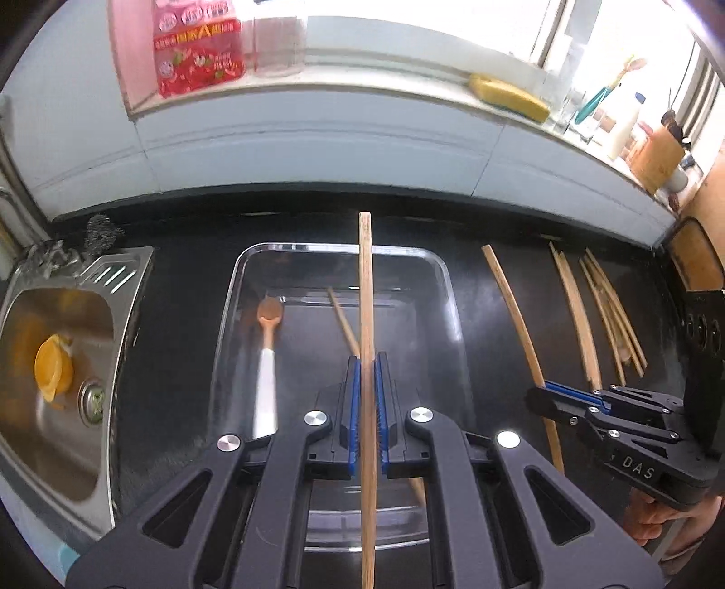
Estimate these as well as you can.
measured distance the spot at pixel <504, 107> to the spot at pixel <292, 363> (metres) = 0.370
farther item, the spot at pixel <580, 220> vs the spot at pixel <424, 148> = spot at pixel <580, 220>
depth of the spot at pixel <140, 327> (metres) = 0.242
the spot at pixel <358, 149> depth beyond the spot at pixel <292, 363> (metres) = 0.040
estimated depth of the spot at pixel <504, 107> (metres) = 0.243
